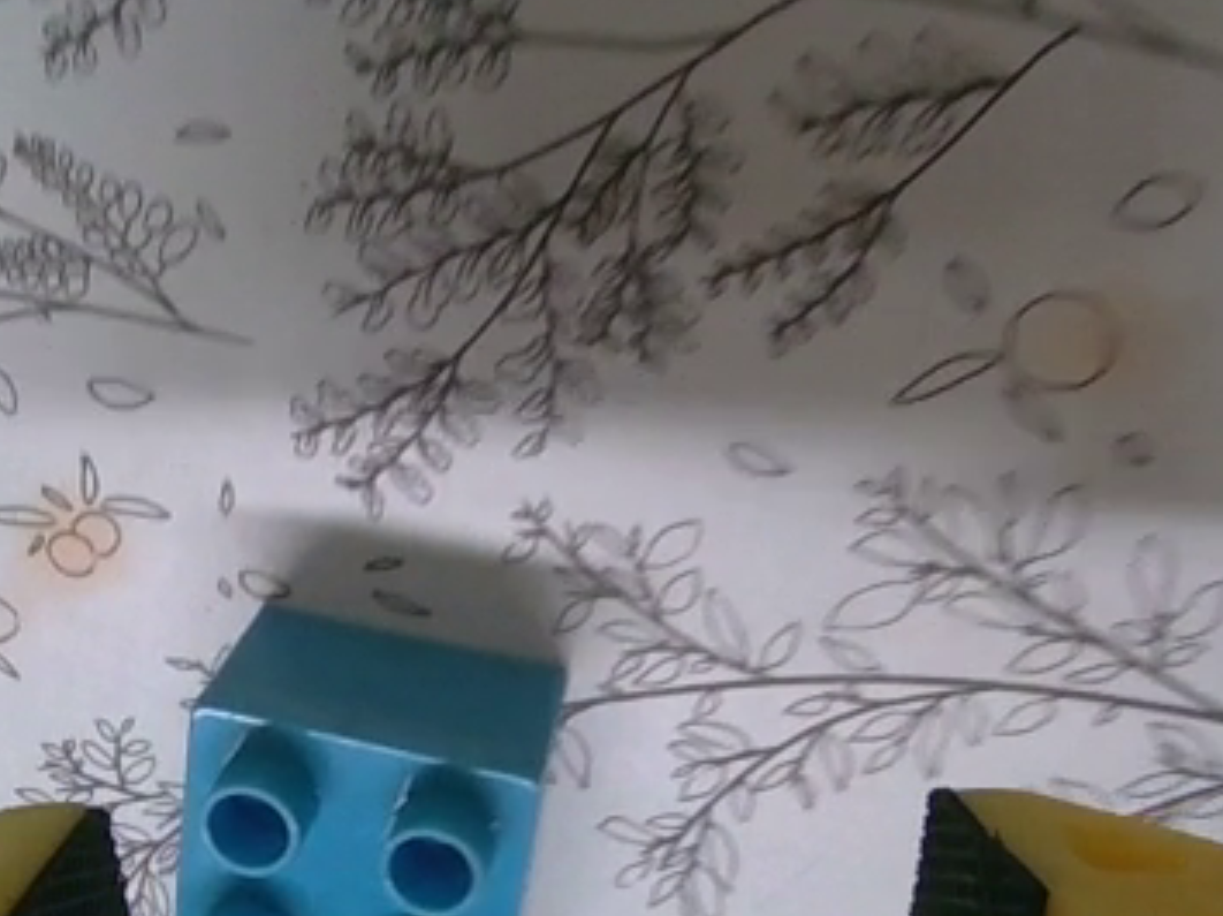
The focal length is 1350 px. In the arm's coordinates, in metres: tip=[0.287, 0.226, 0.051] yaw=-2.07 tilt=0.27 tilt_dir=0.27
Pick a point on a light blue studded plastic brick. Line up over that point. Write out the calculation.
Light blue studded plastic brick: at (364, 903)
Where the gripper would land: (589, 618)
Offset right in the picture ~ -0.017 m
Offset up in the picture ~ -0.021 m
Picture right, in the arm's axes = (cos(yaw), sin(yaw)) = (cos(-2.07), sin(-2.07)) = (-0.479, -0.878)
Picture up, in the arm's axes = (-sin(yaw), cos(yaw)) = (0.878, -0.479)
Move = offset right * picture right + offset up * picture up = -0.017 * (-0.479, -0.878) + (-0.021) * (0.878, -0.479) = (-0.010, 0.025) m
Target = tip + move = (0.287, 0.226) + (-0.010, 0.025) = (0.277, 0.251) m
Length of the move = sqrt((-0.010)**2 + 0.025**2) = 0.027 m
Already lined up (within 0.02 m)? 0.027 >= 0.02, so no
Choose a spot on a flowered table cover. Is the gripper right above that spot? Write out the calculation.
Flowered table cover: at (772, 36)
Where the gripper would land: (589, 618)
Offset right in the picture ~ 0.015 m
Offset up in the picture ~ 0.054 m
Picture right, in the arm's axes = (cos(yaw), sin(yaw)) = (cos(-2.07), sin(-2.07)) = (-0.479, -0.878)
Picture up, in the arm's axes = (-sin(yaw), cos(yaw)) = (0.878, -0.479)
Move = offset right * picture right + offset up * picture up = 0.015 * (-0.479, -0.878) + 0.054 * (0.878, -0.479) = (0.040, -0.039) m
Target = tip + move = (0.287, 0.226) + (0.040, -0.039) = (0.327, 0.187) m
Length of the move = sqrt(0.040**2 + (-0.039)**2) = 0.056 m
Lined up (within 0.02 m)? 0.056 >= 0.02, so no
